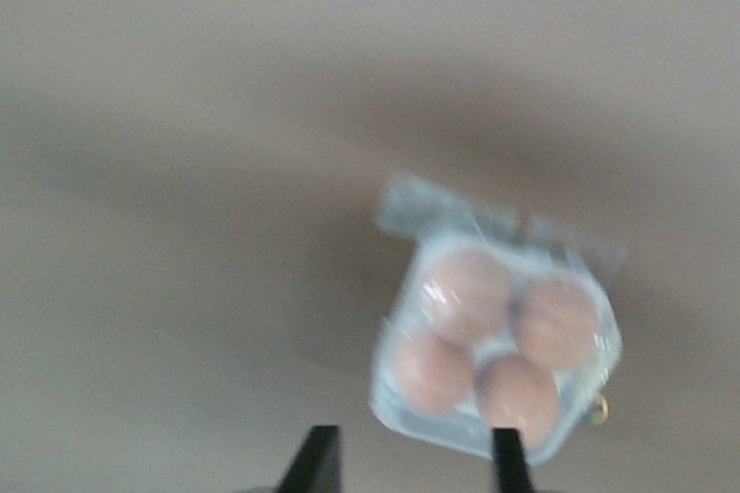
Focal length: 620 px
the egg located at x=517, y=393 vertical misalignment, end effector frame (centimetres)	3.1 down
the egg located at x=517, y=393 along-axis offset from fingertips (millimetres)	138
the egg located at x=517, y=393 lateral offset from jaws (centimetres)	4.2 right
